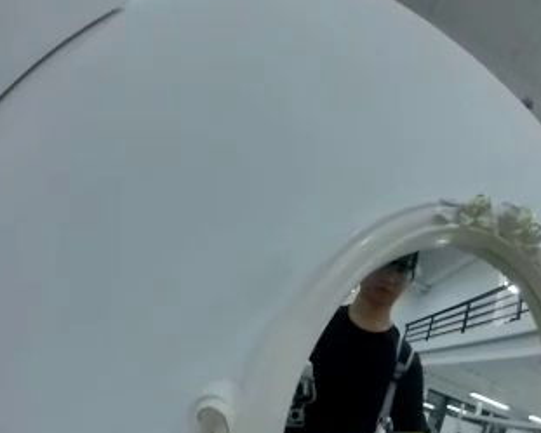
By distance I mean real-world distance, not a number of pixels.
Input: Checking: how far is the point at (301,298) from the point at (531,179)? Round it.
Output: 62 cm.
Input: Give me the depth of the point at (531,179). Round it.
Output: 44 cm.
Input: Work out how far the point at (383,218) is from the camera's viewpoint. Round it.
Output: 32 cm.
